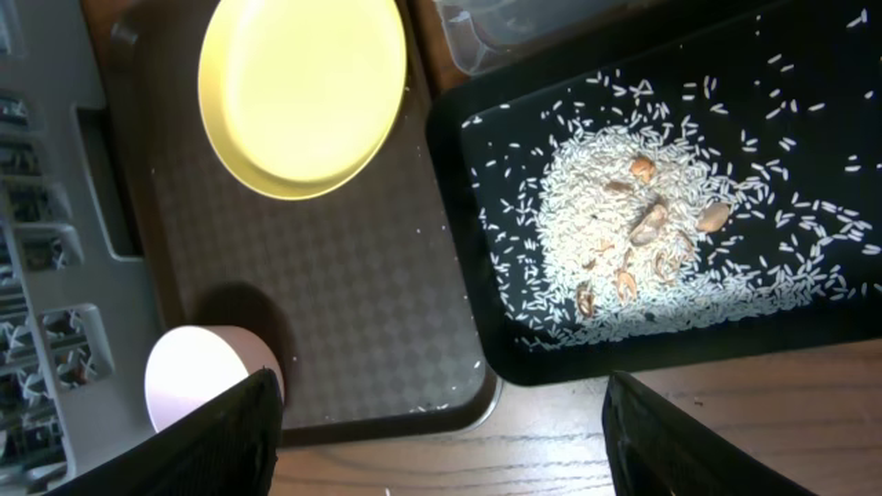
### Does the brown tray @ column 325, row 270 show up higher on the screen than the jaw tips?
yes

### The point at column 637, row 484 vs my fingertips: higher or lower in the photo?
lower

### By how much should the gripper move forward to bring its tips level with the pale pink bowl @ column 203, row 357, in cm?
24.0 cm

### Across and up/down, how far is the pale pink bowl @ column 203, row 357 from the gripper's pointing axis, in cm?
20.6 cm to the left, then 17.9 cm down

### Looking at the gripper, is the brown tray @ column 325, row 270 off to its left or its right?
left

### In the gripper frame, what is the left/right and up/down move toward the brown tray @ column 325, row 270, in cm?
8.9 cm to the left, then 9.4 cm down

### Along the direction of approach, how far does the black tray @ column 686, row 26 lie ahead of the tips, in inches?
8.3 in

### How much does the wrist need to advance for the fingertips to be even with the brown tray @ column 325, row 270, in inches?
9.5 in

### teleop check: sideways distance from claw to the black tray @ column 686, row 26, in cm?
14.2 cm to the right

